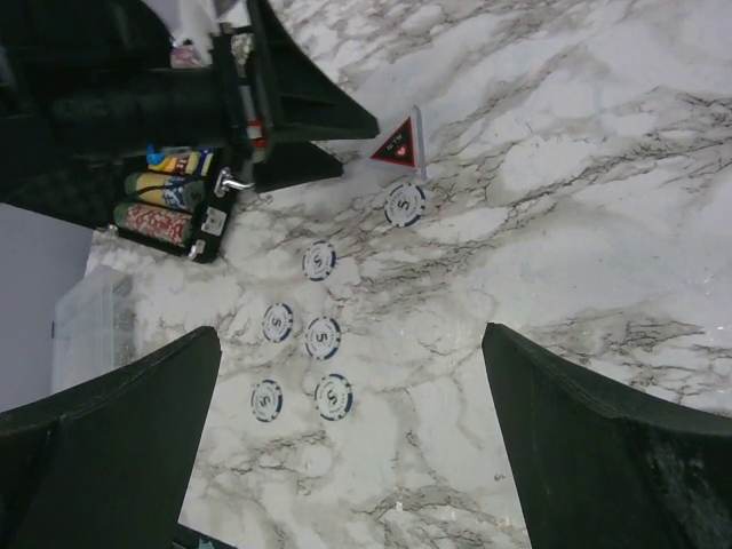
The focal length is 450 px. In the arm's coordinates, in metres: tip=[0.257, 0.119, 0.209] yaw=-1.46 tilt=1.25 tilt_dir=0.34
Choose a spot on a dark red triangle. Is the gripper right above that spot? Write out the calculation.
Dark red triangle: pixel (397, 149)
Going straight down, the gripper lands at: (525, 377)
Error right in the picture ~ -0.087 m
Error up in the picture ~ 0.206 m
Picture right, in the arm's axes = (cos(yaw), sin(yaw)) = (cos(-1.46), sin(-1.46)) = (0.111, -0.994)
Picture up, in the arm's axes = (-sin(yaw), cos(yaw)) = (0.994, 0.111)
Move = error right * picture right + error up * picture up = -0.087 * (0.111, -0.994) + 0.206 * (0.994, 0.111) = (0.195, 0.109) m
Target = tip + move = (0.257, 0.119) + (0.195, 0.109) = (0.452, 0.228) m
Distance to move = sqrt(0.195**2 + 0.109**2) = 0.223 m
Lined up (within 0.02 m)? 0.223 >= 0.02, so no
